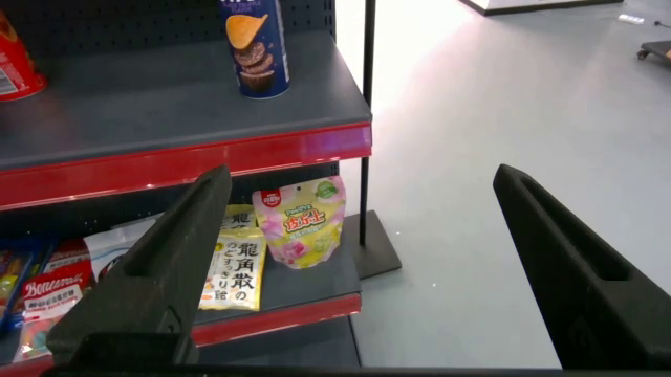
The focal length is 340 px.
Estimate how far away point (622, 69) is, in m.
2.434
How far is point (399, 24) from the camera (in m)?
2.929
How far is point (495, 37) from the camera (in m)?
2.773
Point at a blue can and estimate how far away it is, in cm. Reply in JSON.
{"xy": [264, 25], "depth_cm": 38.2}
